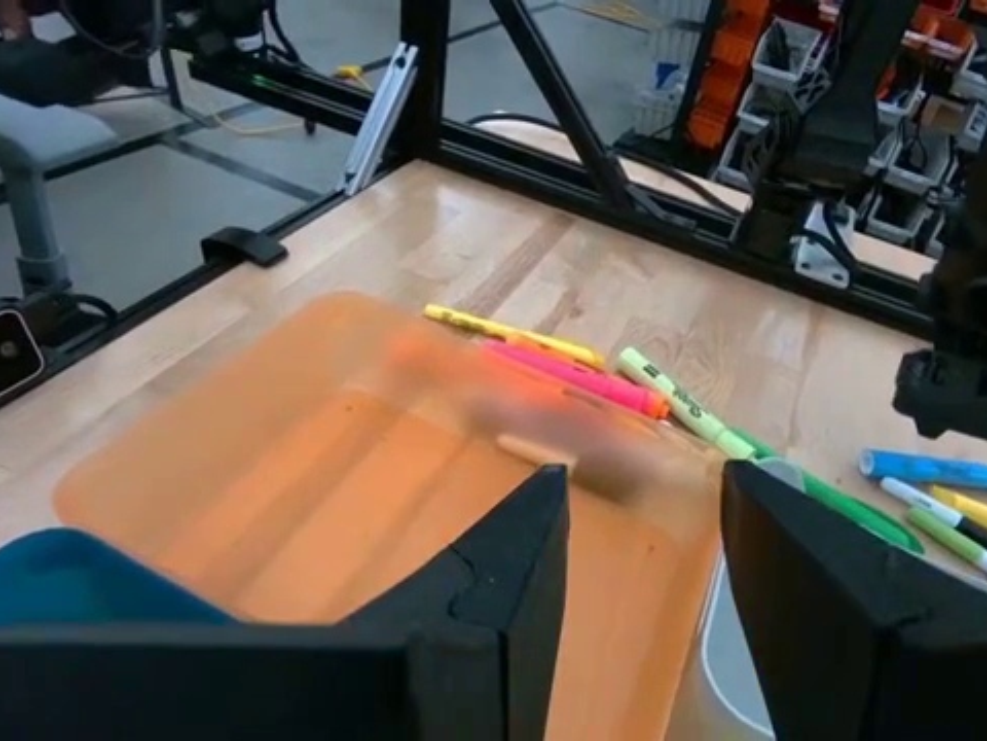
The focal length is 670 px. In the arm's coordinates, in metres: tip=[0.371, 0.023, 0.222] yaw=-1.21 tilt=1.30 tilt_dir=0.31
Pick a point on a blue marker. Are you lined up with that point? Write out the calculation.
Blue marker: pixel (922, 470)
Spot straight below the gripper: below the picture
Error right in the picture ≈ 0.261 m
Error up in the picture ≈ 0.245 m
Picture right, in the arm's axes = (cos(yaw), sin(yaw)) = (cos(-1.21), sin(-1.21)) = (0.353, -0.936)
Picture up, in the arm's axes = (-sin(yaw), cos(yaw)) = (0.936, 0.353)
Move = error right × picture right + error up × picture up = 0.261 × (0.353, -0.936) + 0.245 × (0.936, 0.353) = (0.321, -0.158) m
Goal = tip + move = (0.371, 0.023) + (0.321, -0.158) = (0.692, -0.135) m
Length of the move = √(0.321² + (-0.158)²) = 0.358 m
Lined up (within 0.02 m)? 0.358 ≥ 0.02, so no
